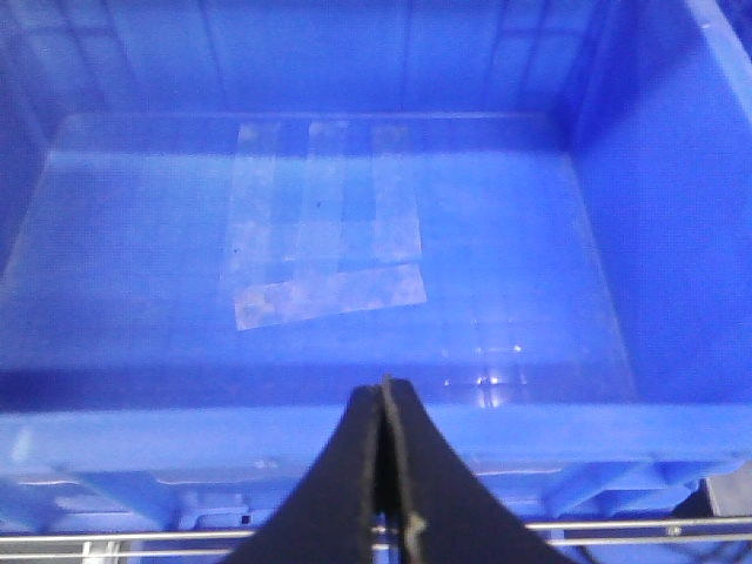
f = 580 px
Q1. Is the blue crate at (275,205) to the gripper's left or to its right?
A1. Left, no doubt.

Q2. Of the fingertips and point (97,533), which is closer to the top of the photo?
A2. The fingertips are nearer the top of the photo than point (97,533).

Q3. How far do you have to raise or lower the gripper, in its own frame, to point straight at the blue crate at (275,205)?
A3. The gripper should go 1.3 inches down.

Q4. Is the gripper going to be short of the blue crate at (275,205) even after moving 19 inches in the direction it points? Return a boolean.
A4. false

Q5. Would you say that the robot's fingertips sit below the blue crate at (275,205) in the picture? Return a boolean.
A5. True.

